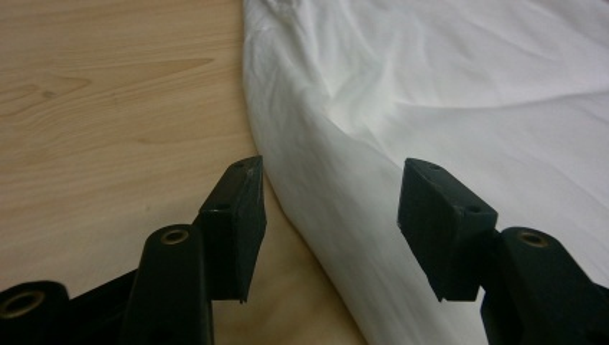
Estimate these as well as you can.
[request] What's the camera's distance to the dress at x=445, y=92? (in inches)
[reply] 8.8 in
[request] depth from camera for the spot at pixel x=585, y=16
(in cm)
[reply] 32.3 cm
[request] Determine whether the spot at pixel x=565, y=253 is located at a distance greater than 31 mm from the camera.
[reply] yep
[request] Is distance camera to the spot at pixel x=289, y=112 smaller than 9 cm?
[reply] nope
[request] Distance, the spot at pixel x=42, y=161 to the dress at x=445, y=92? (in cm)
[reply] 24.6 cm
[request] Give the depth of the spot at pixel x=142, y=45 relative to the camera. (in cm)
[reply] 20.1 cm
